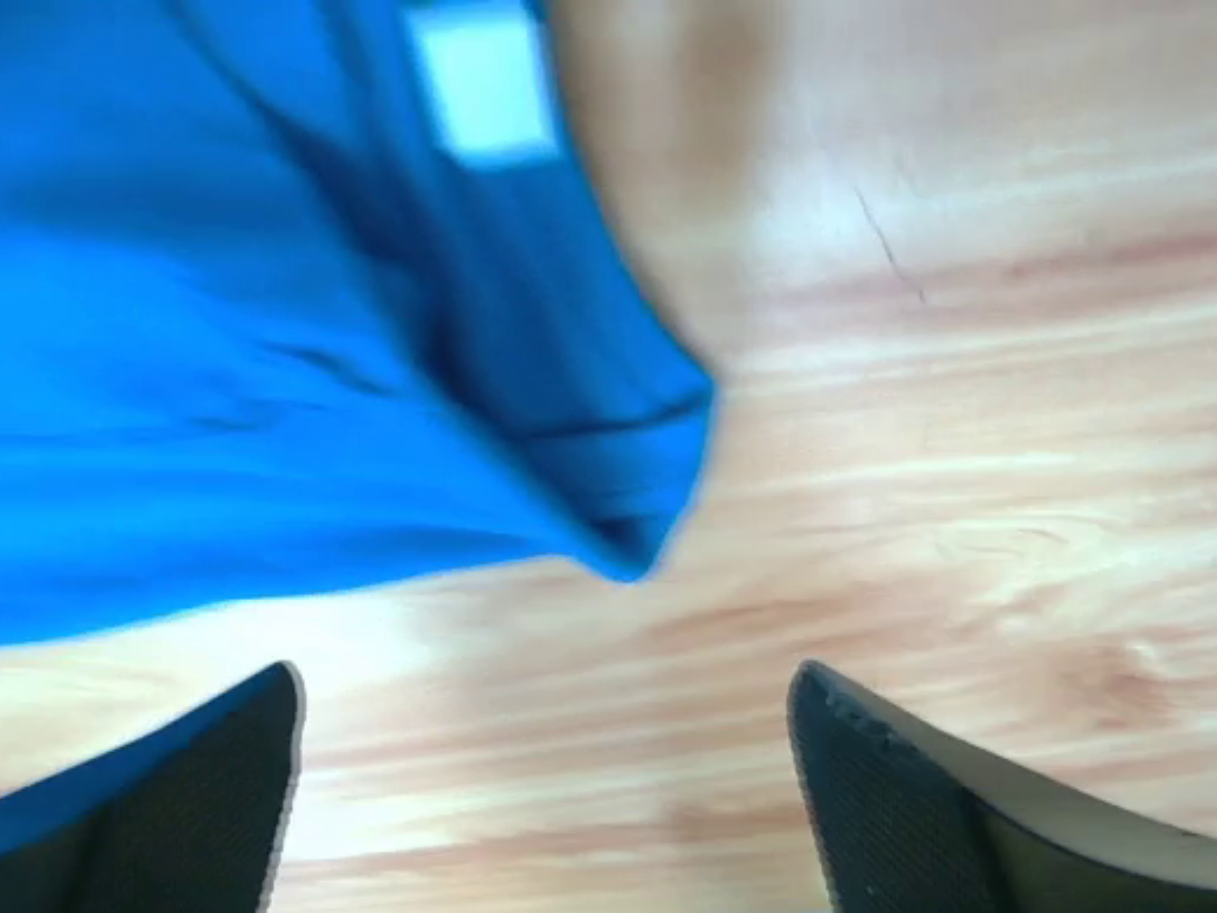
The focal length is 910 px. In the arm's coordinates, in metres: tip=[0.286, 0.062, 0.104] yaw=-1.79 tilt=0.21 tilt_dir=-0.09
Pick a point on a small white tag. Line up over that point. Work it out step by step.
Small white tag: pixel (483, 64)
Spot straight below the gripper: (559, 419)
Gap right in the image ≈ -0.014 m
Gap up in the image ≈ 0.077 m
Image right, in the arm's axes = (cos(yaw), sin(yaw)) = (cos(-1.79), sin(-1.79)) = (-0.217, -0.976)
Image up, in the arm's axes = (-sin(yaw), cos(yaw)) = (0.976, -0.217)
Move = gap right * image right + gap up * image up = -0.014 * (-0.217, -0.976) + 0.077 * (0.976, -0.217) = (0.078, -0.003) m
Target = tip + move = (0.286, 0.062) + (0.078, -0.003) = (0.364, 0.059) m
Length of the move = sqrt(0.078^2 + (-0.003)^2) = 0.078 m
Lined up to begin with (within 0.02 m)? 0.078 >= 0.02, so no
